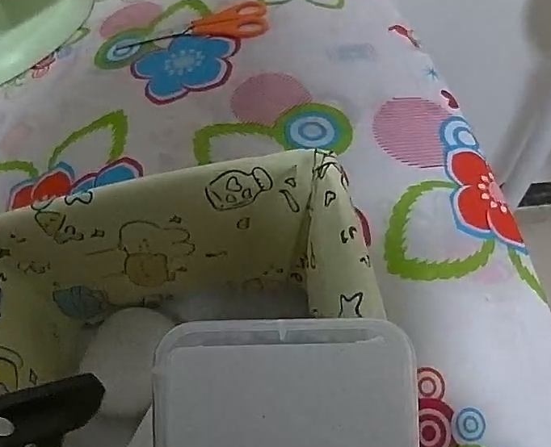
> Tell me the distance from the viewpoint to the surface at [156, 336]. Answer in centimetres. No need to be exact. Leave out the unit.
22
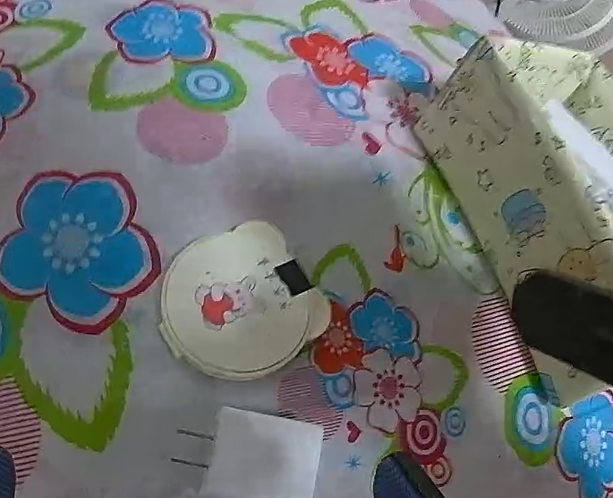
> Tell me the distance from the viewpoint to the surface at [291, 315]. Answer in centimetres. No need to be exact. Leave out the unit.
23
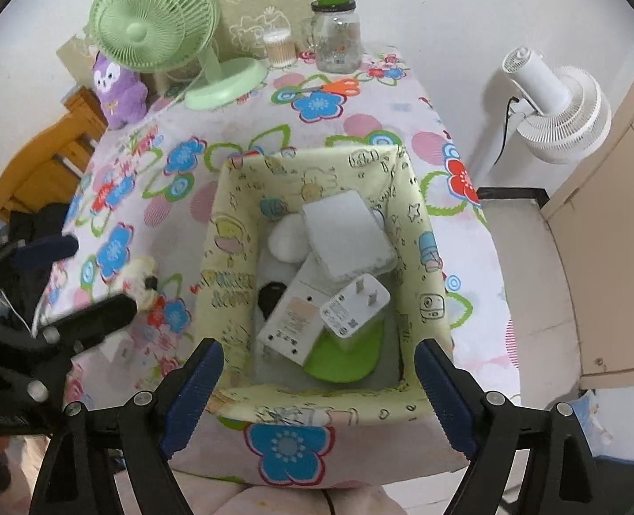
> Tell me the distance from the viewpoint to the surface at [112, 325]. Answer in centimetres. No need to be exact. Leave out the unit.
10
